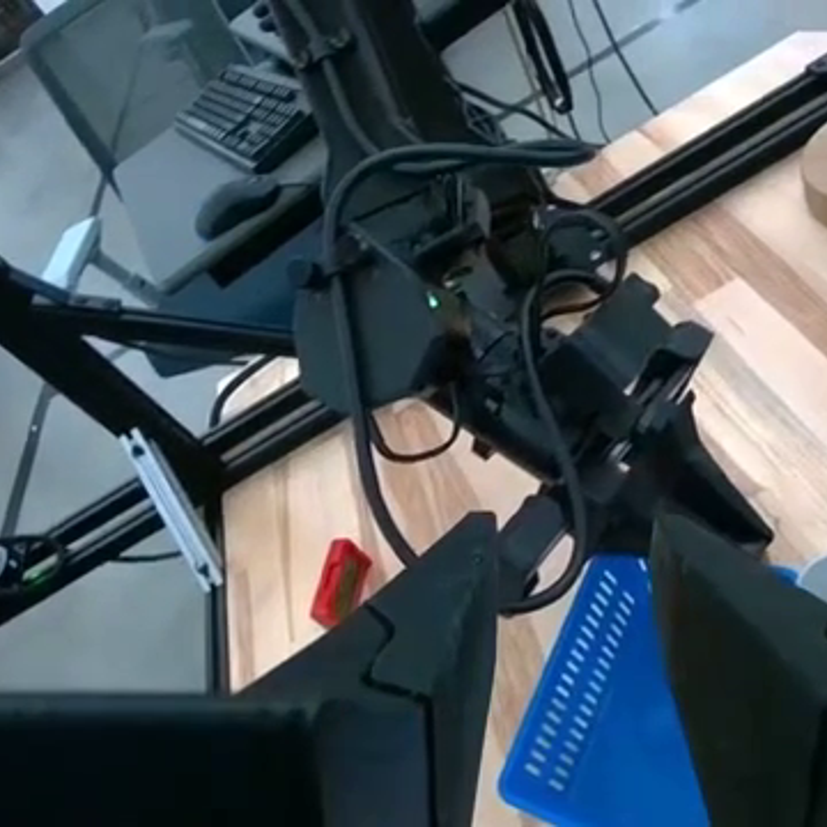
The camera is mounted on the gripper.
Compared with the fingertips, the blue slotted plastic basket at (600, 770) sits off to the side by 4.0 cm right.
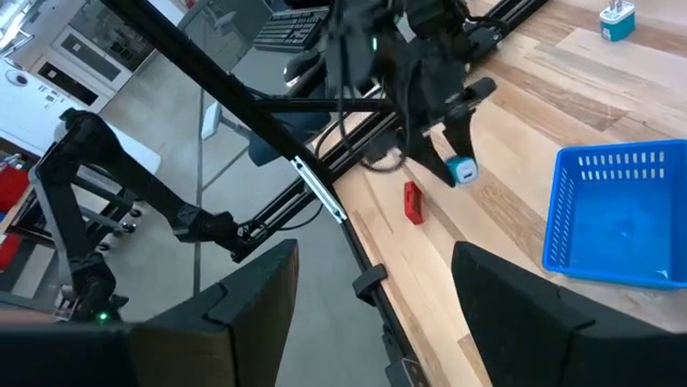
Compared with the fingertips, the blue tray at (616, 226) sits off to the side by 29.4 cm right.
